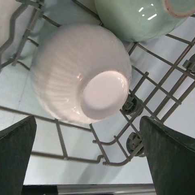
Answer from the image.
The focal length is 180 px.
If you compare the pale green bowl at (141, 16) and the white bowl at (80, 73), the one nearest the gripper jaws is the white bowl.
